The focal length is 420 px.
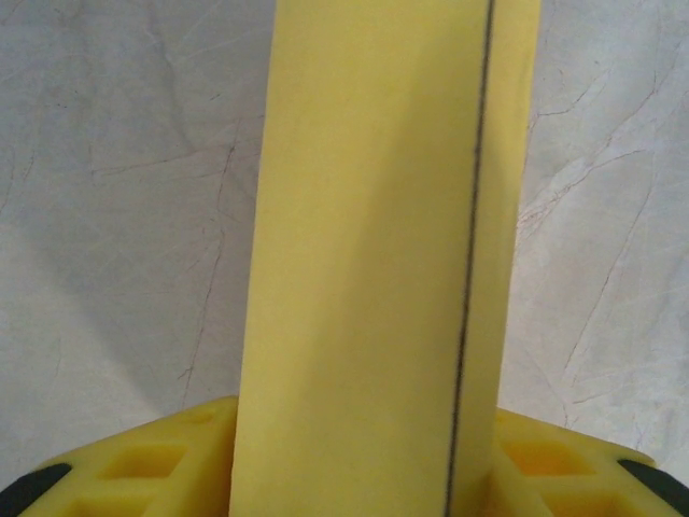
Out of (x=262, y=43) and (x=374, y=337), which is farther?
(x=262, y=43)

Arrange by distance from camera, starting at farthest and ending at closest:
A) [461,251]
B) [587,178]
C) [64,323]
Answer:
[587,178] → [64,323] → [461,251]

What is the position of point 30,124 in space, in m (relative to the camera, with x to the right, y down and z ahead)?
(-0.126, -0.055, 0.171)

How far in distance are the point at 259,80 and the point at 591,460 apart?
17.5 centimetres

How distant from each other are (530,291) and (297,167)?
0.168 metres

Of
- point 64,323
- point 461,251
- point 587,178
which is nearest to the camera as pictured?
point 461,251

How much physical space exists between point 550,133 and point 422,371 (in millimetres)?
181

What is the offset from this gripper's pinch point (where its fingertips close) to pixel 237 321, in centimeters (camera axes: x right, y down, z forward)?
(-4.4, -0.9, 9.0)

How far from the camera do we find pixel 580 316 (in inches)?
8.00

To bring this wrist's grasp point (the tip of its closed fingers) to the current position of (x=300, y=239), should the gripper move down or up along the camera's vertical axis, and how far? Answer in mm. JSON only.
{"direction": "up", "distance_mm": 38}

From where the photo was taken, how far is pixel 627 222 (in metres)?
0.205

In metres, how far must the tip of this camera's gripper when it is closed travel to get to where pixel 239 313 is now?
0.101

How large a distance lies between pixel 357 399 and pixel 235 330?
5.10 inches

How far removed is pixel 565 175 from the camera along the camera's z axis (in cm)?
20.0

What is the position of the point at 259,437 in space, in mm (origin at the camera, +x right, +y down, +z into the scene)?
(-12, 28, 67)

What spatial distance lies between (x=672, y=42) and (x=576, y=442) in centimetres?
22.9

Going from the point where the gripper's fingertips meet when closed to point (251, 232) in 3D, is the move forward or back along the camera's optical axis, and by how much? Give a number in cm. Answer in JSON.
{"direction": "forward", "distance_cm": 9.0}

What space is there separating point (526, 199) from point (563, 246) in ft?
0.095

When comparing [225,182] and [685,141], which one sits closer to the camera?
[225,182]

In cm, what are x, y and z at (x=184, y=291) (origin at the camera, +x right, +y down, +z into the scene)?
(-6.6, 1.3, 18.0)

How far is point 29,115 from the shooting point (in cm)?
17.1

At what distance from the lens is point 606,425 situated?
0.677 ft

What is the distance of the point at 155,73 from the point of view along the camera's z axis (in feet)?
0.578

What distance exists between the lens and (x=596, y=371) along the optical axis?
0.205 meters

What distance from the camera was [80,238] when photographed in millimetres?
174

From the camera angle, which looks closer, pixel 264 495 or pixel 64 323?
pixel 264 495

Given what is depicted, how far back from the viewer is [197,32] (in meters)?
0.178
